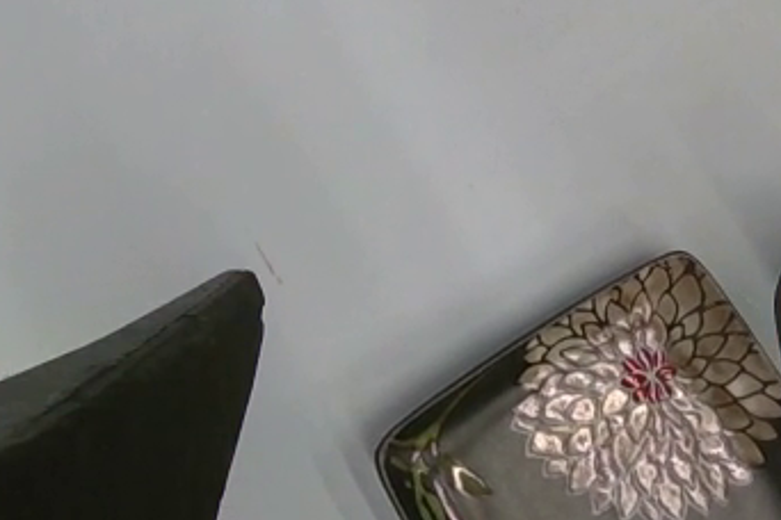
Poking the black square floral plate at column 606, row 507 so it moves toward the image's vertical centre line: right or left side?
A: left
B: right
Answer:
B: right
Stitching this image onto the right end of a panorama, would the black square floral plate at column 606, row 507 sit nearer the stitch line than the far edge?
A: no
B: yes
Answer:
A: no
